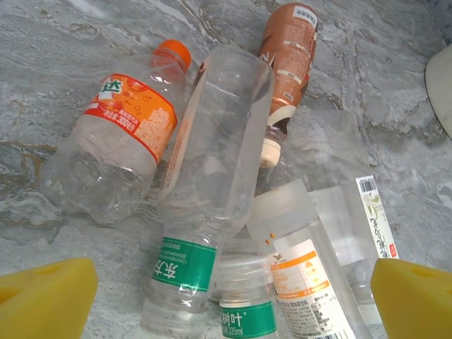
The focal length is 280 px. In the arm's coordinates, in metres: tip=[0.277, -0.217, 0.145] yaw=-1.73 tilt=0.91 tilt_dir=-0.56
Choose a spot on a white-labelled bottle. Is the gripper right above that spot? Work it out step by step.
White-labelled bottle: at (316, 298)
Where the gripper would land: (169, 275)
Gap right in the image ≈ 0.103 m
Gap up in the image ≈ -0.016 m
Image right, in the arm's axes = (cos(yaw), sin(yaw)) = (cos(-1.73), sin(-1.73)) = (-0.159, -0.987)
Image up, in the arm's axes = (-sin(yaw), cos(yaw)) = (0.987, -0.159)
Move = gap right × image right + gap up × image up = 0.103 × (-0.159, -0.987) + (-0.016) × (0.987, -0.159) = (-0.032, -0.099) m
Goal = tip + move = (0.277, -0.217) + (-0.032, -0.099) = (0.245, -0.316) m
Length of the move = √((-0.032)² + (-0.099)²) = 0.104 m
Lined up (within 0.02 m)? 0.104 ≥ 0.02, so no
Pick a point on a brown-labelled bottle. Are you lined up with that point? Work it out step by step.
Brown-labelled bottle: at (287, 46)
Where the gripper would land: (169, 275)
Gap right in the image ≈ 0.089 m
Gap up in the image ≈ 0.197 m
Image right, in the arm's axes = (cos(yaw), sin(yaw)) = (cos(-1.73), sin(-1.73)) = (-0.159, -0.987)
Image up, in the arm's axes = (-sin(yaw), cos(yaw)) = (0.987, -0.159)
Move = gap right × image right + gap up × image up = 0.089 × (-0.159, -0.987) + 0.197 × (0.987, -0.159) = (0.180, -0.119) m
Goal = tip + move = (0.277, -0.217) + (0.180, -0.119) = (0.457, -0.336) m
Length of the move = √(0.180² + (-0.119)²) = 0.216 m
Lined up (within 0.02 m)? 0.216 ≥ 0.02, so no
